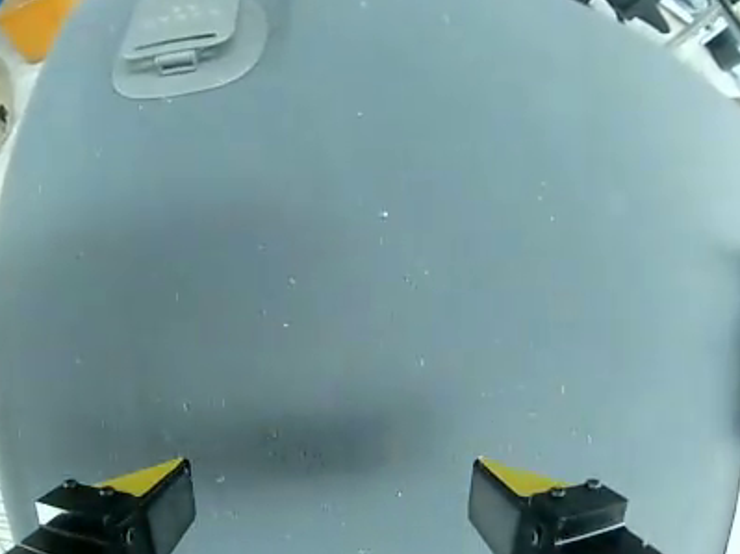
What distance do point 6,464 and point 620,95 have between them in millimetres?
441

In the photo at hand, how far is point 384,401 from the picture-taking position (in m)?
0.149

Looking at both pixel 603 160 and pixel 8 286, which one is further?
pixel 603 160

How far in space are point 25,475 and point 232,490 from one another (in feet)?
0.359

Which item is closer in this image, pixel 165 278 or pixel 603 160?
pixel 165 278

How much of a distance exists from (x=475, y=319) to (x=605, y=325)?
0.261 ft

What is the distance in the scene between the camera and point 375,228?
0.163 meters

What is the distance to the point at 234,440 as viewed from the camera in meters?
0.135

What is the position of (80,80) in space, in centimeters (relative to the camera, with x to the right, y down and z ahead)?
(-15.7, -12.1, 15.6)

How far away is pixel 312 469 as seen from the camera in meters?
0.138

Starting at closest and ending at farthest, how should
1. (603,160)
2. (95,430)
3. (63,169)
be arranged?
(95,430), (63,169), (603,160)

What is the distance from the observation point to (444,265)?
0.165 m

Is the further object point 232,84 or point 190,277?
point 232,84

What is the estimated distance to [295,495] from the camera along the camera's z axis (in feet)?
0.440

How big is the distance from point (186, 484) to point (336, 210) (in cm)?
11.9

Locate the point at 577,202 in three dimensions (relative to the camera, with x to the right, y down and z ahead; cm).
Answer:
(11.3, -4.3, 18.8)

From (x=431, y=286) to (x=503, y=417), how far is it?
6.6 cm

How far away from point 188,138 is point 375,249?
100mm

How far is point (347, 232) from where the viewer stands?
16.1 centimetres

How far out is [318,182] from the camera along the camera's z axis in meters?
0.163

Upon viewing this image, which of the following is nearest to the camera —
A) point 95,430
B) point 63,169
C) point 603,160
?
point 95,430

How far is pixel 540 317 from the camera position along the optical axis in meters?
0.169

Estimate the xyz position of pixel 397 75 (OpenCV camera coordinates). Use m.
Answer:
(0.017, -0.106, 0.185)
